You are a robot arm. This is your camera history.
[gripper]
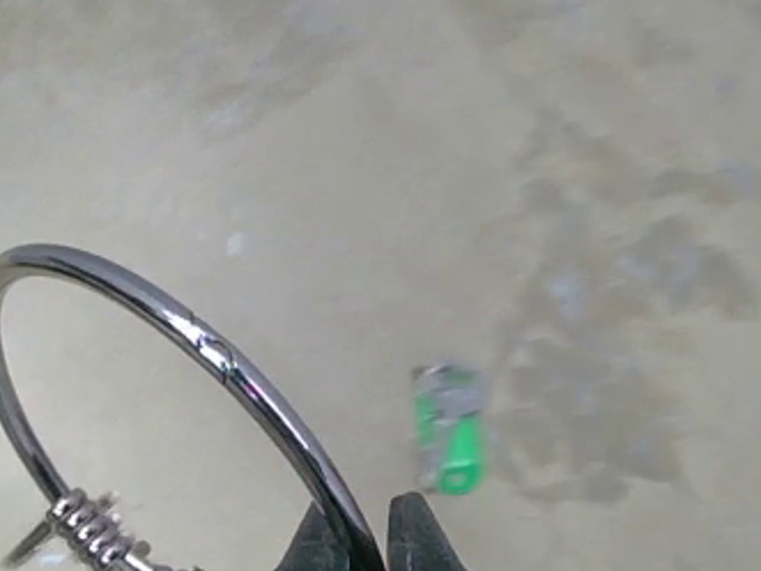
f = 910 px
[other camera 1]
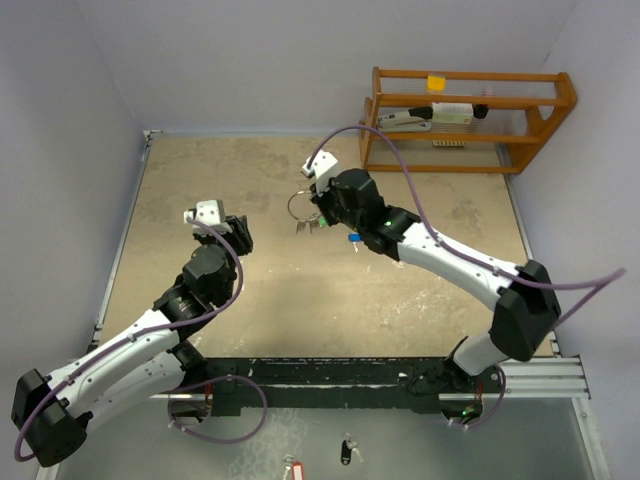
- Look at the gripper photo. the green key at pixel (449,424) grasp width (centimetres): 2.6
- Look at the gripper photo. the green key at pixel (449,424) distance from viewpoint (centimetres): 36.2
